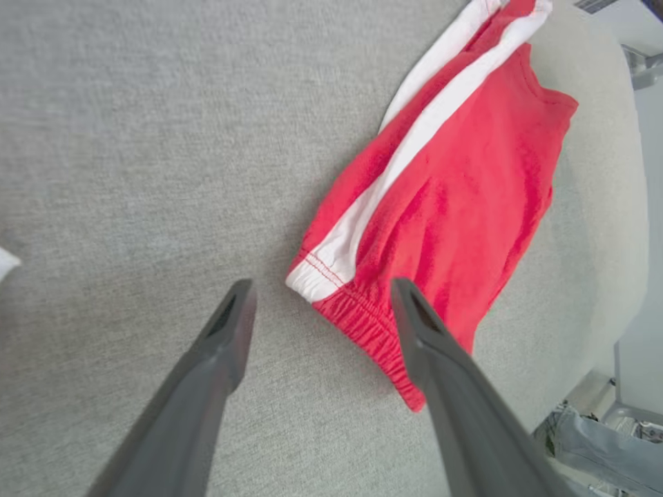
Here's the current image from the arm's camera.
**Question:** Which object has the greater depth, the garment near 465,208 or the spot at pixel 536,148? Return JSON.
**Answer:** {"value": "spot at pixel 536,148"}

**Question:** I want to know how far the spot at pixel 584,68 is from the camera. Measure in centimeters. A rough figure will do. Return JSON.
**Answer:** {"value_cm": 39}

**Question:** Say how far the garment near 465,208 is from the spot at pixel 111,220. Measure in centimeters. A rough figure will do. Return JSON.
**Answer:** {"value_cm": 21}

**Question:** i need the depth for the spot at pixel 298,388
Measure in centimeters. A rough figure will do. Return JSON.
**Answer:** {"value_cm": 18}

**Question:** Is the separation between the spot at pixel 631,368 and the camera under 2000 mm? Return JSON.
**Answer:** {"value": true}

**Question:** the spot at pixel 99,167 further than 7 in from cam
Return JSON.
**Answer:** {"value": false}

